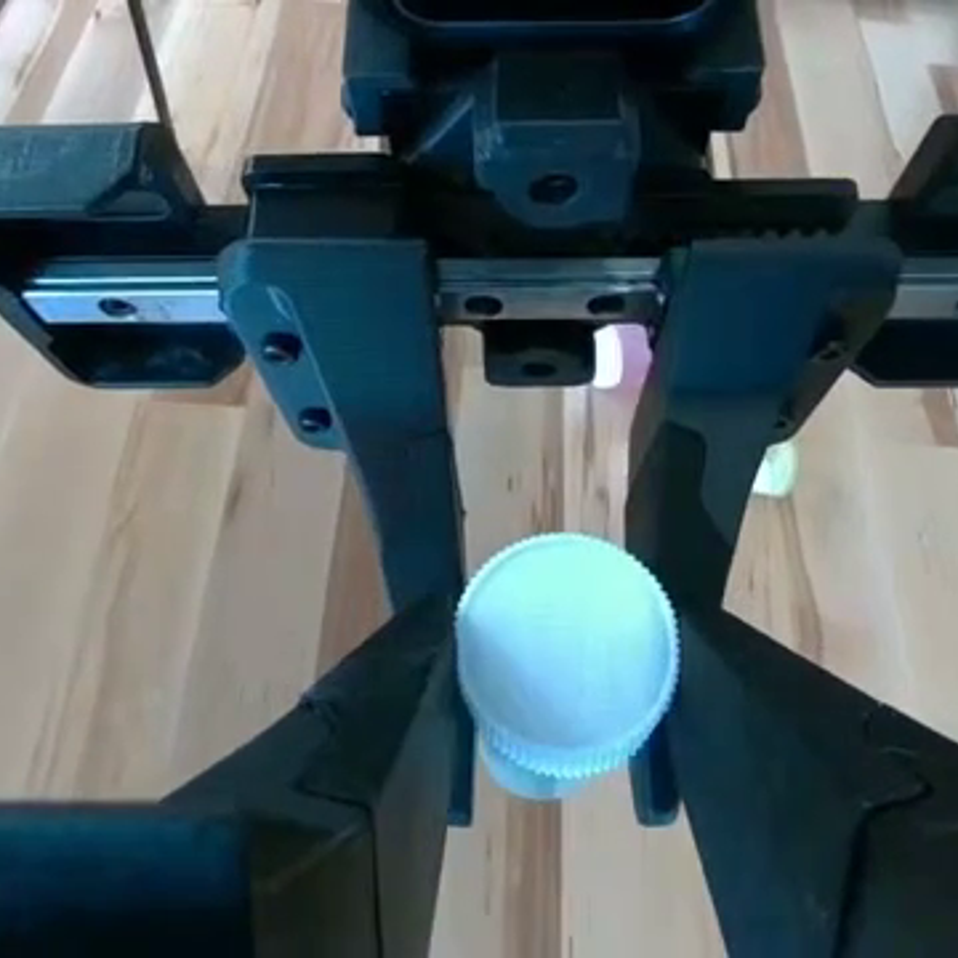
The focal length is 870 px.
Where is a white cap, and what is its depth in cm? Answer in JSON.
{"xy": [562, 616], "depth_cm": 9.8}
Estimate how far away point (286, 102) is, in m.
0.447
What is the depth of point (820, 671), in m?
0.082
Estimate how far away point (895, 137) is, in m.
0.473
